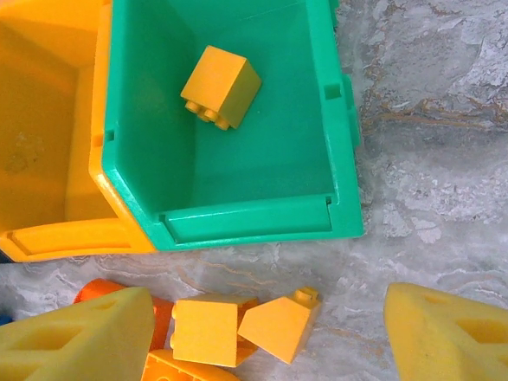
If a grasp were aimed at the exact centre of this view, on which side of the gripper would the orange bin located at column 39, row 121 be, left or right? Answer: left
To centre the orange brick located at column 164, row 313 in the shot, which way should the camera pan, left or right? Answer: left
